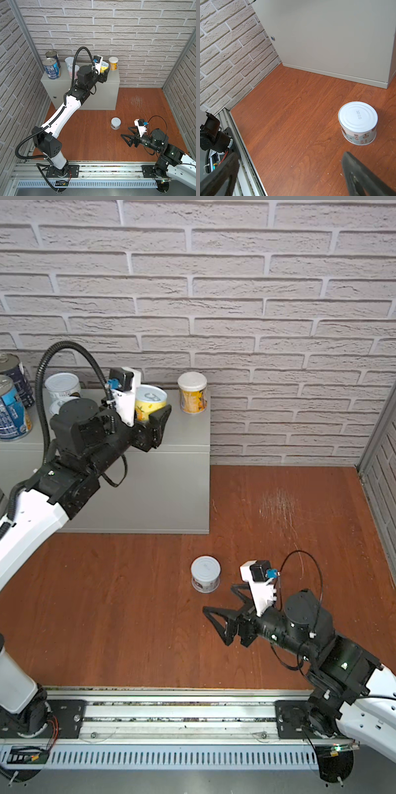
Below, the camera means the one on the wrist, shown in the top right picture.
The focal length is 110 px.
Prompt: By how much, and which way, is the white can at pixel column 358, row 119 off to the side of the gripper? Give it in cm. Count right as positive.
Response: +15.2

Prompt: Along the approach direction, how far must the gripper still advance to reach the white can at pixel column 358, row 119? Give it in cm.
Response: 13.0

